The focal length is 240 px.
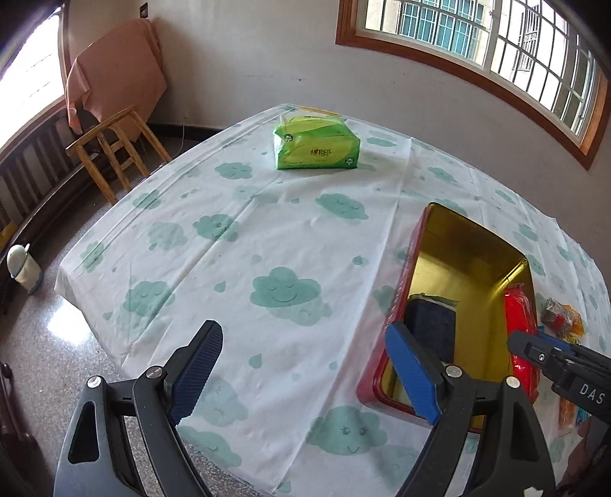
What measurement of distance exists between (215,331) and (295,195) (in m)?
0.247

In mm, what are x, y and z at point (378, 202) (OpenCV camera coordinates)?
(107, -82, 320)

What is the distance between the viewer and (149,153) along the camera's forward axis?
1.637 meters

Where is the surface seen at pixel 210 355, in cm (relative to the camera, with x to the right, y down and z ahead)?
(-4.2, 4.3, 9.4)

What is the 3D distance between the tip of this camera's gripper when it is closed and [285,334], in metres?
0.081

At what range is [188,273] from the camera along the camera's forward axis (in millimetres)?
234

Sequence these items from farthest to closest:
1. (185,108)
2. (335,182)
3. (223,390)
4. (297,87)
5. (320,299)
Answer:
(185,108)
(297,87)
(335,182)
(320,299)
(223,390)

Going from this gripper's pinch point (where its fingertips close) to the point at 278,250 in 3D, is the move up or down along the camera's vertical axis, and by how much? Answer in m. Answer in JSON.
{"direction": "up", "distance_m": 0.045}

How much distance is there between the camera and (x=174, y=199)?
30.7cm

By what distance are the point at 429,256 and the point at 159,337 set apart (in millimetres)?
318

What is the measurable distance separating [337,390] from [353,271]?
12.5cm

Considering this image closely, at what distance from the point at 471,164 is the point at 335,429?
1.315 meters

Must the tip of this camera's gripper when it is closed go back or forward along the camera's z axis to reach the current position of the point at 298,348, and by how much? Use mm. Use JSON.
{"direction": "forward", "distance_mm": 66}

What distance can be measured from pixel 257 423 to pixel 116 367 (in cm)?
15.2

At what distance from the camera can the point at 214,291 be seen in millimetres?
224

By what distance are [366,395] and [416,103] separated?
124.0cm

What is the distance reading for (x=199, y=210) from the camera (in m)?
0.294

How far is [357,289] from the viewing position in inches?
9.24

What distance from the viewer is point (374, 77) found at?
0.878m

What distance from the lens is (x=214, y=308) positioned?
21.3cm

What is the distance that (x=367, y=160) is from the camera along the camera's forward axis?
0.394m

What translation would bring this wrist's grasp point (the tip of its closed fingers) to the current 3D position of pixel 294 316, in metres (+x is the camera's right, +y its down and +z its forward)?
(-0.009, 0.018, 0.084)

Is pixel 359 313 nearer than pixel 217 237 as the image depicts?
Yes

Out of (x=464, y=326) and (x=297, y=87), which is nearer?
(x=464, y=326)

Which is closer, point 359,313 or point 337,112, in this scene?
point 359,313

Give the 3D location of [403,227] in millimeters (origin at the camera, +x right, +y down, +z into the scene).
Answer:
(132, -43, 294)

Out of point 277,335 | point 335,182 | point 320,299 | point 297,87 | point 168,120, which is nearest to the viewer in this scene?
point 277,335
